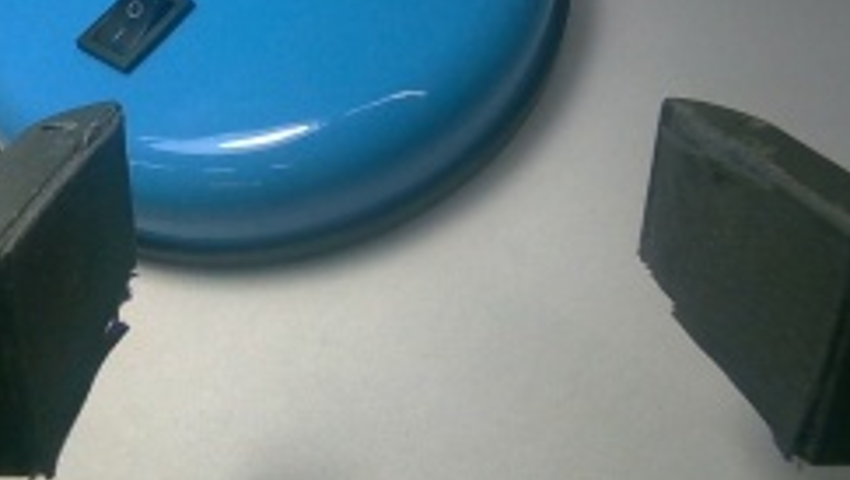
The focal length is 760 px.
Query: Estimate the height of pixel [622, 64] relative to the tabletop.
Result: About 0.000 meters
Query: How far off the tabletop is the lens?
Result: About 0.136 meters
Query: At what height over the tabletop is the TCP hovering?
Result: About 0.036 meters
